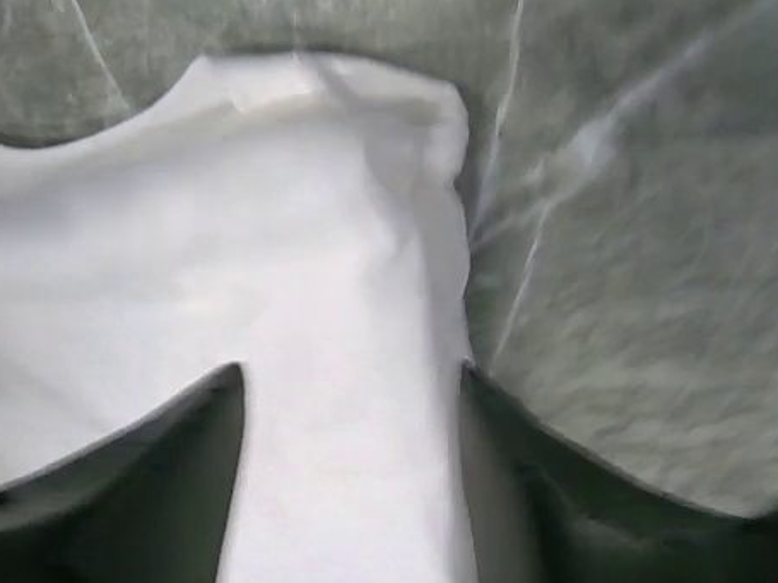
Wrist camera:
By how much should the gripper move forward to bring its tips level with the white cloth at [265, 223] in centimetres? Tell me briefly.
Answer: 6.2 centimeters in the pointing direction.
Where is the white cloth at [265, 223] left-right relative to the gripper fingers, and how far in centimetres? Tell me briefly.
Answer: 2.7 centimeters left or so.
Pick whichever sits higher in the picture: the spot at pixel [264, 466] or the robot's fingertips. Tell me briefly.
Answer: The robot's fingertips are higher in the picture.
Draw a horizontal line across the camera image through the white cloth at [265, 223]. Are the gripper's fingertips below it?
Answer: Yes.
